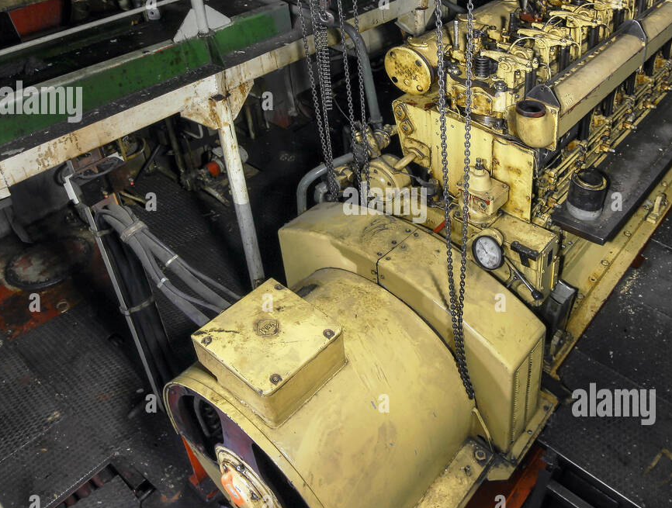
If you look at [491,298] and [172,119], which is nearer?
[491,298]

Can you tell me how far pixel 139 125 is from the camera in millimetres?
3700

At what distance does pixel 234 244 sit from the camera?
19.2ft

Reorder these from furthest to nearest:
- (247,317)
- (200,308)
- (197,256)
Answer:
1. (197,256)
2. (200,308)
3. (247,317)

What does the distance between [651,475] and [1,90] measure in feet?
13.3

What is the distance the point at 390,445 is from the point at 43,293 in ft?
12.8

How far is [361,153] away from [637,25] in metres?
2.12

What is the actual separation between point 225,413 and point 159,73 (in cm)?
217

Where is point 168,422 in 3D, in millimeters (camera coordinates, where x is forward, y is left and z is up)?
(4367, 1105, -1120)

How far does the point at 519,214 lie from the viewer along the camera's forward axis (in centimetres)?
372

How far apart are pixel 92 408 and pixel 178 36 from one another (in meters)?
2.54

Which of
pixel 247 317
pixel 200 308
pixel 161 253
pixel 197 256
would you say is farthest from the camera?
pixel 197 256

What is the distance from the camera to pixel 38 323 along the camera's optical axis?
17.1ft

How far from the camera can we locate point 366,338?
2.76 meters

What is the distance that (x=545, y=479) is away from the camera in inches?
139

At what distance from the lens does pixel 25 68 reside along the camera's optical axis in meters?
3.78

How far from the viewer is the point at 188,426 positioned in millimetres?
3060

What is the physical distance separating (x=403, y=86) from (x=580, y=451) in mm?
2384

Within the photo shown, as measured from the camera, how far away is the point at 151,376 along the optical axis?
3.97 m

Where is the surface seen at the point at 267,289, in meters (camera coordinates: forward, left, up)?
(2.72, 0.29, -0.15)

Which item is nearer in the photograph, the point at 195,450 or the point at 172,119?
the point at 195,450

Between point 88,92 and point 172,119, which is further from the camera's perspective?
point 172,119

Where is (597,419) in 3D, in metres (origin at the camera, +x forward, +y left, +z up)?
(3.67, -1.54, -0.98)
